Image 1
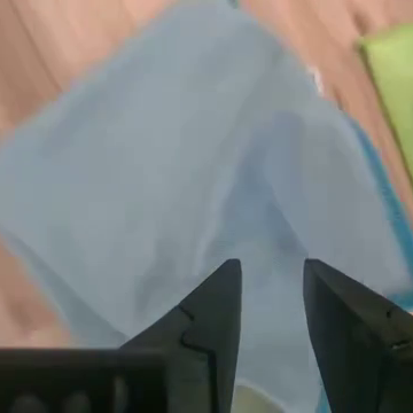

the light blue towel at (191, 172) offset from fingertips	Left 3.6 cm, up 0.1 cm and forward 10.9 cm.
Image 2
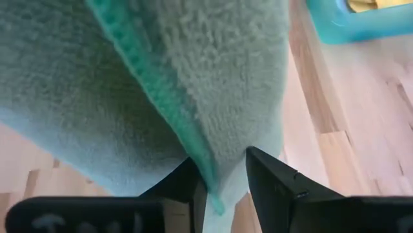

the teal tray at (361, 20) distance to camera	28.7 cm.
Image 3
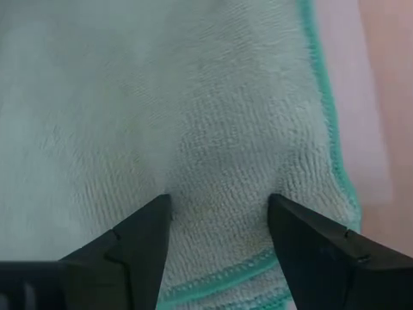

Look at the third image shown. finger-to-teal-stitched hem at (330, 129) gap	5.2 cm.
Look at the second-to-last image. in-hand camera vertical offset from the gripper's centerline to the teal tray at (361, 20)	Up 8.1 cm.
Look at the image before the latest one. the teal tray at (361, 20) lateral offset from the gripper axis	Right 20.2 cm.
